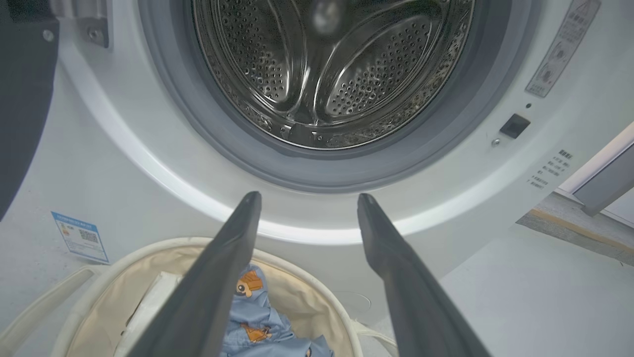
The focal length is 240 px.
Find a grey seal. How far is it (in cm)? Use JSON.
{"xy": [445, 148], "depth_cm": 25.1}
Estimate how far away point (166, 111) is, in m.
0.233
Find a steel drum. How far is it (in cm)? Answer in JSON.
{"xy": [327, 74], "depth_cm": 49.4}
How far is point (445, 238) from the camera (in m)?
0.309
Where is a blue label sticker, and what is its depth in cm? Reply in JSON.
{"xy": [79, 237], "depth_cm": 33.0}
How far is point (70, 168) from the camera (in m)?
0.254
